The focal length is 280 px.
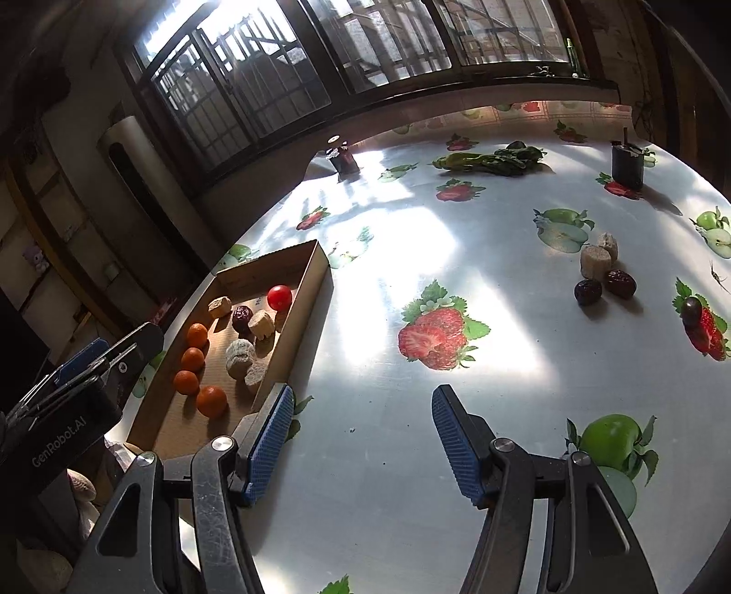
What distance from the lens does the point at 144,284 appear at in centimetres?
154.6

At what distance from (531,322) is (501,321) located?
0.99 inches

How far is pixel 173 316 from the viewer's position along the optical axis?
1.31m

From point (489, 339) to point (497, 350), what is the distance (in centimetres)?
1.2

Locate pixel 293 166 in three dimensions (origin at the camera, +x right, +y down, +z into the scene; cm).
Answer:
(-38.4, -85.4, 141.3)

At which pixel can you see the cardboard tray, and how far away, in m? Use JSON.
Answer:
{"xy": [315, 270], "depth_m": 0.317}

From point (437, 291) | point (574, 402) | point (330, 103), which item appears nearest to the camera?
point (574, 402)

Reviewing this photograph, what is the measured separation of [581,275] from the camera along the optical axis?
193mm

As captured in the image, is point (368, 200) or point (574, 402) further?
point (368, 200)

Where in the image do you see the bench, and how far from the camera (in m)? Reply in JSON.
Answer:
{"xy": [389, 457], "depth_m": 0.167}

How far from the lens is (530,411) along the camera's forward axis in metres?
0.15

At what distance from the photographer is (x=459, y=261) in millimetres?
266

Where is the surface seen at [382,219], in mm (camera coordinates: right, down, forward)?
(30, -137, 385)

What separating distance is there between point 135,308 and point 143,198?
2.521 feet

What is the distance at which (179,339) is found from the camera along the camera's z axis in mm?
334

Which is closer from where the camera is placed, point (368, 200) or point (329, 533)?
point (329, 533)

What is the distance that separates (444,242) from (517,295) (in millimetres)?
113

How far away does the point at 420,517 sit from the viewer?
0.13 meters

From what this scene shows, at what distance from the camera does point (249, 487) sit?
0.211 feet
